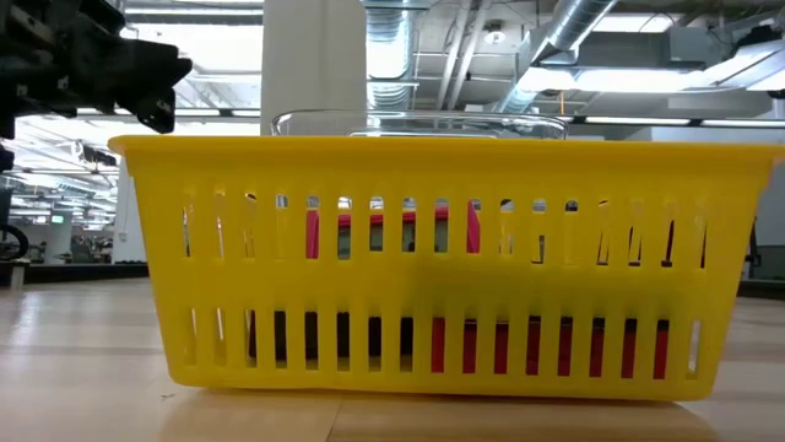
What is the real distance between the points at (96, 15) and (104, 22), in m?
0.010
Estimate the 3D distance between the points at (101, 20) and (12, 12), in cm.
11.4
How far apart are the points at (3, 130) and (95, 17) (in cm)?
14.7
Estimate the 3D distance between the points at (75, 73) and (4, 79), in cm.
9.4
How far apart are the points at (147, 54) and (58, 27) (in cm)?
7.2
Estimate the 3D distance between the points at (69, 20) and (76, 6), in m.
0.015
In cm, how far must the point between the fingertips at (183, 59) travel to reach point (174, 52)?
1.3
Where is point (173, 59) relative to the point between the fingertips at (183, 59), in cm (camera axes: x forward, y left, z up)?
-1.2, 0.3, -0.5
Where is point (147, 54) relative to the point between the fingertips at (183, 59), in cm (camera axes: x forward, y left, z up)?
-1.7, 2.3, -0.2
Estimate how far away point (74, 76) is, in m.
0.359
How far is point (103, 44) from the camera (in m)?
0.355
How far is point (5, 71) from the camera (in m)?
0.364
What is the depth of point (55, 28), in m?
0.361
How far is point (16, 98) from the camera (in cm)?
37.3
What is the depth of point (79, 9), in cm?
37.3
